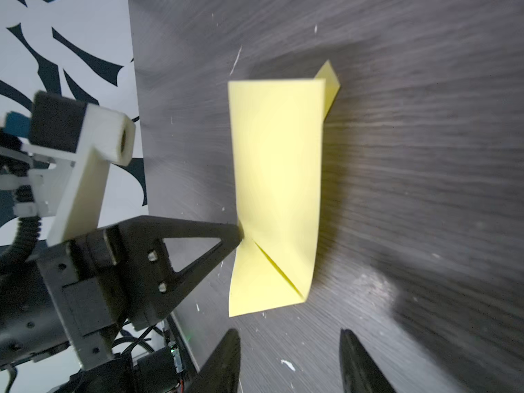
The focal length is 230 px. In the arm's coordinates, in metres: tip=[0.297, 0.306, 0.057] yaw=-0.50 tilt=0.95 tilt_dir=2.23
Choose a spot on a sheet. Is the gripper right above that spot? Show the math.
Sheet: pixel (277, 178)
Where the gripper would land: (347, 306)
Gap right in the image ≈ -0.045 m
Gap up in the image ≈ 0.060 m
Image right, in the arm's axes = (cos(yaw), sin(yaw)) = (cos(-0.50), sin(-0.50)) = (0.878, -0.479)
Image up, in the arm's axes = (-sin(yaw), cos(yaw)) = (0.479, 0.878)
Move = gap right · image right + gap up · image up = -0.045 · (0.878, -0.479) + 0.060 · (0.479, 0.878) = (-0.011, 0.074) m
Goal = tip + move = (0.297, 0.306) + (-0.011, 0.074) = (0.286, 0.380) m
Distance to move = √((-0.011)² + 0.074²) = 0.075 m
Lined up (within 0.02 m)? 0.075 ≥ 0.02, so no
